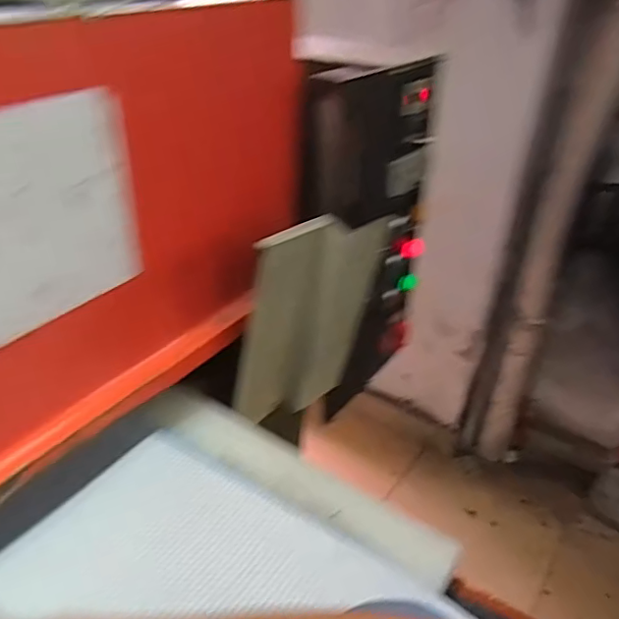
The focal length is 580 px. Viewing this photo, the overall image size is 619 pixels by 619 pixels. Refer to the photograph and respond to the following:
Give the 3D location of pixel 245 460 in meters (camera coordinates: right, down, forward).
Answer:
(-0.070, 0.164, 0.632)

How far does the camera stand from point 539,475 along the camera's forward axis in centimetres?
206.1

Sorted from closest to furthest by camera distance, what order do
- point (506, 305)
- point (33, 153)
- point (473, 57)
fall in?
point (33, 153), point (473, 57), point (506, 305)

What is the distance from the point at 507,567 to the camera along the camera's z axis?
5.584 feet

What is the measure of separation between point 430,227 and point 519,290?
31.5 centimetres

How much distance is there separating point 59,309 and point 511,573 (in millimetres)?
1638

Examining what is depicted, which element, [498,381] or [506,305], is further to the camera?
[498,381]

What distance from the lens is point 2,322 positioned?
1.430 feet

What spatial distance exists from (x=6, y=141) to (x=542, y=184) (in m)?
1.38

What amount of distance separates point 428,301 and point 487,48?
0.74 metres

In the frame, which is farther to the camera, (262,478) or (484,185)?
(484,185)

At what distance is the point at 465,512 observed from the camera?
1819 millimetres

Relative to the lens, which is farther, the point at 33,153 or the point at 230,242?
the point at 230,242

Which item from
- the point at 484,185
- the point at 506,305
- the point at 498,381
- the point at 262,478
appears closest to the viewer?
the point at 262,478

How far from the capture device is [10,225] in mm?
425

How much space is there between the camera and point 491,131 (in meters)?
1.42

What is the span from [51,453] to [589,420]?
72.51 inches

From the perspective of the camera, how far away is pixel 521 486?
205.8 cm

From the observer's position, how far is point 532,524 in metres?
1.85

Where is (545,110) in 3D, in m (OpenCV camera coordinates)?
(0.562, -0.473, 1.381)

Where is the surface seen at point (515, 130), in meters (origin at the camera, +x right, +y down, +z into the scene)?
(0.495, -0.431, 1.397)

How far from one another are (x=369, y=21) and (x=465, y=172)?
1.456 feet

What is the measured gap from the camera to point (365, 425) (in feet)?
6.43
